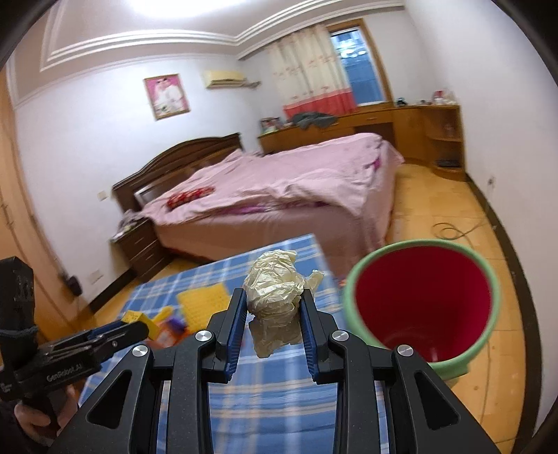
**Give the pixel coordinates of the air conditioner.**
(223, 78)

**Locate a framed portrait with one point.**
(167, 96)

